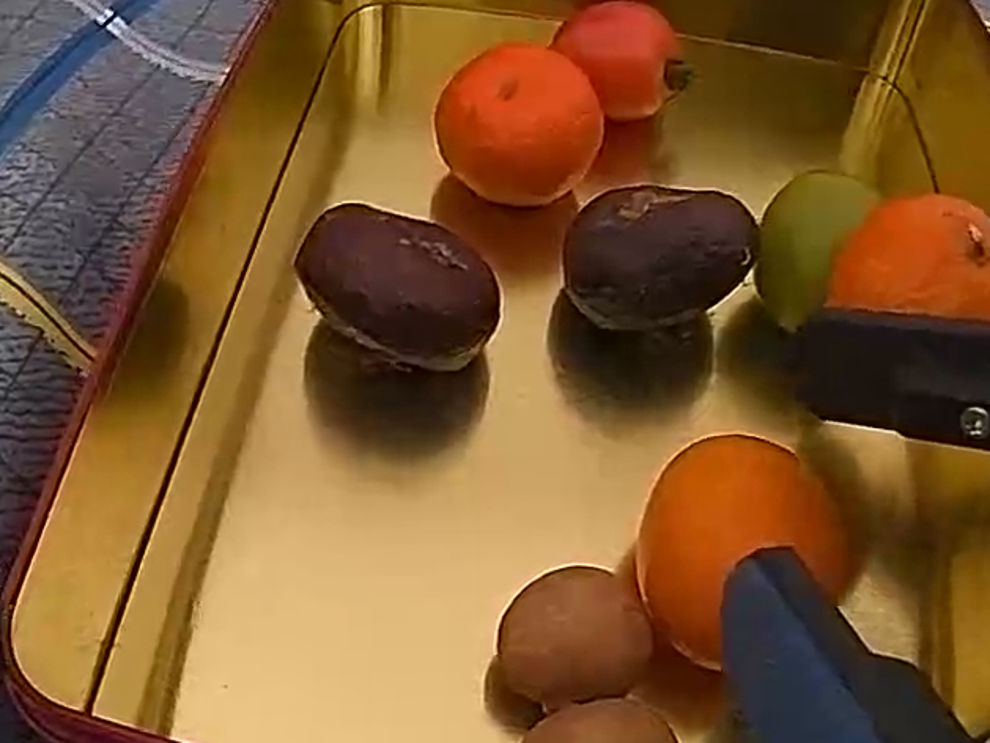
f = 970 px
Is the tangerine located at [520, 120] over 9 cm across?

no

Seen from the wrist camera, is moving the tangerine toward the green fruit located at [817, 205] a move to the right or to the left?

right

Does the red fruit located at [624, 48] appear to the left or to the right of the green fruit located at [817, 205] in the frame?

left

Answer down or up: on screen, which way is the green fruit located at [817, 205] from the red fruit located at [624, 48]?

down

